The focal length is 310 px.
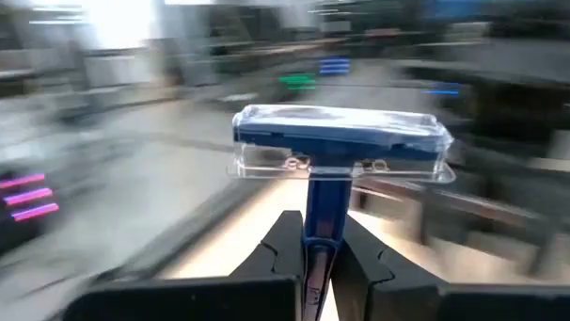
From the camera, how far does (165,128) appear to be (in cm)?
371.9

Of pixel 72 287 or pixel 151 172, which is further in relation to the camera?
pixel 151 172

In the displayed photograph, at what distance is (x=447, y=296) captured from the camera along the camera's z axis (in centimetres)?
3.6

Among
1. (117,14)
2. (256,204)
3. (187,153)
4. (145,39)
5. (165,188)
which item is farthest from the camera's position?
(145,39)

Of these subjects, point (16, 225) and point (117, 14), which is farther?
point (117, 14)

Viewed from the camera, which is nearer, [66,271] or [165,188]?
[66,271]

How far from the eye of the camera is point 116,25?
3520 millimetres

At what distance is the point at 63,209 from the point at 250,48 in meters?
3.011

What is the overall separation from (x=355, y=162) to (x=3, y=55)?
3.952m

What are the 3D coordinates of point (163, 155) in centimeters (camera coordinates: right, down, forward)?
(-128.2, -4.9, 321.5)

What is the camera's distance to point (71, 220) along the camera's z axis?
2.170m

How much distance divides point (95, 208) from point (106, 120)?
1551mm

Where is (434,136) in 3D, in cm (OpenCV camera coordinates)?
(3.2, -0.5, 6.4)

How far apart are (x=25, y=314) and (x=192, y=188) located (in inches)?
49.64

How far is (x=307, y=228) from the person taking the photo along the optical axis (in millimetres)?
78

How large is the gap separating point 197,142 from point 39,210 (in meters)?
1.645

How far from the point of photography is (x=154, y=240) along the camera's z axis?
188.2 centimetres

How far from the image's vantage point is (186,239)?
1.424 ft

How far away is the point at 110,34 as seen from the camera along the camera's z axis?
11.459 feet

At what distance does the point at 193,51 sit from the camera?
166.09 inches

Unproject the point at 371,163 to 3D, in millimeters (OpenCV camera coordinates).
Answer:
(19, 1, 67)

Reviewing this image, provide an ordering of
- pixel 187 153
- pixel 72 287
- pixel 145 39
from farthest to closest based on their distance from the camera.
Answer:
pixel 145 39
pixel 187 153
pixel 72 287

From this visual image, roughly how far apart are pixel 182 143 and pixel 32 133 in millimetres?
1339
